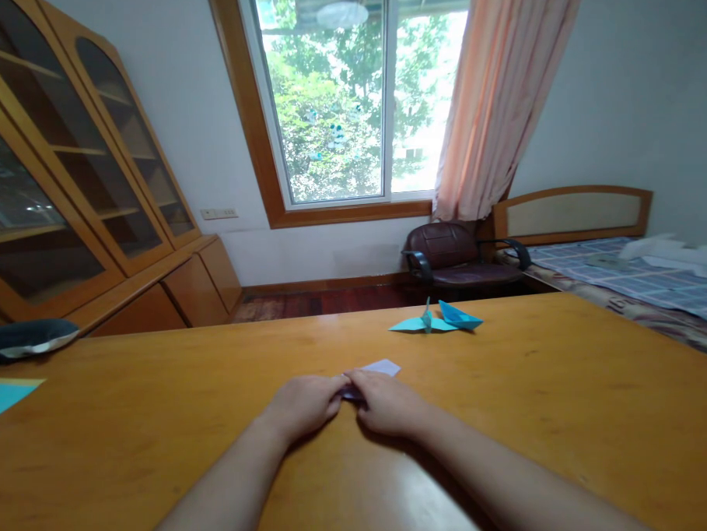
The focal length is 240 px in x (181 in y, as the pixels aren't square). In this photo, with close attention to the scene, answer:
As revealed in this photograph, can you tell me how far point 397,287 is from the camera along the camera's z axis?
1.984m

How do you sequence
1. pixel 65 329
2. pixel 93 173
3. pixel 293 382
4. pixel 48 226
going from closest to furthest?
1. pixel 293 382
2. pixel 65 329
3. pixel 48 226
4. pixel 93 173

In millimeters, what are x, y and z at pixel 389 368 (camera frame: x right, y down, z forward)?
(65, 251, 454)

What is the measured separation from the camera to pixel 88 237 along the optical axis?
759 mm

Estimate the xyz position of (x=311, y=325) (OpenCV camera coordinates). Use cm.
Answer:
(-10.3, 19.4, 57.8)

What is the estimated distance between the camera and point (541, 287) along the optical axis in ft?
4.914

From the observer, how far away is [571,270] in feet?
4.804

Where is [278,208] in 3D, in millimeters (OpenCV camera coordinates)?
(-509, -506, 1592)

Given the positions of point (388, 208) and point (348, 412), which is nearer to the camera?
point (348, 412)

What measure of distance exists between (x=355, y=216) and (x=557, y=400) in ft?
5.291

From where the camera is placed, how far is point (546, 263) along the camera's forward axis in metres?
1.554

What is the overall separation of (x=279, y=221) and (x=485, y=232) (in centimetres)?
144.3

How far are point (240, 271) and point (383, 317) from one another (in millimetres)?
1600

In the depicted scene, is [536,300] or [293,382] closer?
[293,382]

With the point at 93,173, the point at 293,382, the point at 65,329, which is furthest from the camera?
the point at 93,173

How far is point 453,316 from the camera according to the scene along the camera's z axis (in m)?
0.580

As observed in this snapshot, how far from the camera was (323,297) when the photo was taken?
1886 mm

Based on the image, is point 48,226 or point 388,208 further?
point 388,208

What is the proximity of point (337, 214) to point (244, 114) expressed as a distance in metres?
0.913

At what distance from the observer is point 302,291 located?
6.447 feet

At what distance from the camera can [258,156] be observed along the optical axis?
4.692 ft

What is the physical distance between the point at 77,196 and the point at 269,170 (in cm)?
96.2

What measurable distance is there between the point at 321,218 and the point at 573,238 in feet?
6.110
